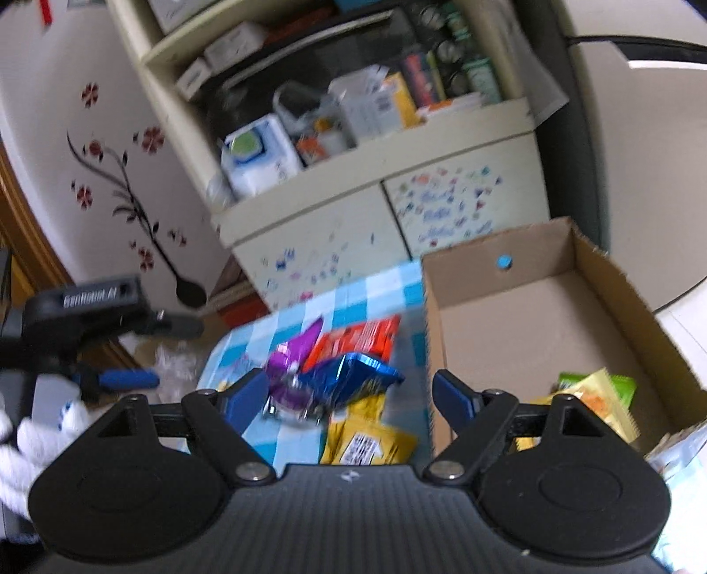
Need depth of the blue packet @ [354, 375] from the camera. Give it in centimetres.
Roughly 28.0 cm
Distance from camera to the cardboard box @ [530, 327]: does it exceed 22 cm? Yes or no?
Yes
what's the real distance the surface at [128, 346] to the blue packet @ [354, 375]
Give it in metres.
Roughly 1.356 m
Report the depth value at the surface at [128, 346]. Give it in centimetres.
Roughly 120.8 cm
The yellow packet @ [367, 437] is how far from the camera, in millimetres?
Roughly 263 mm
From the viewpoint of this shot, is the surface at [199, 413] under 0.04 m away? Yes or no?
No
